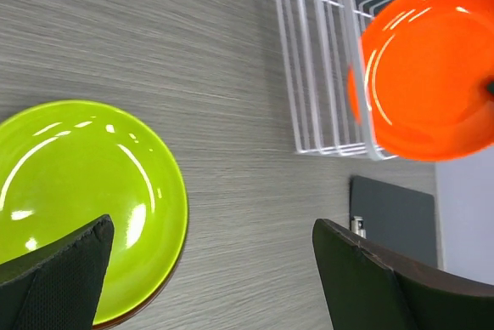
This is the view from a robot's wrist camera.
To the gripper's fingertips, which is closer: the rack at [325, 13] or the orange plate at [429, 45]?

orange plate

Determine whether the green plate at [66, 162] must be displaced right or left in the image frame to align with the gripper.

right

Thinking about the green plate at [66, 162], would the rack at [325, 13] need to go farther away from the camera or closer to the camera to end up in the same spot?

closer

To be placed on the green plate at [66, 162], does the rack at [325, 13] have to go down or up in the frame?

down

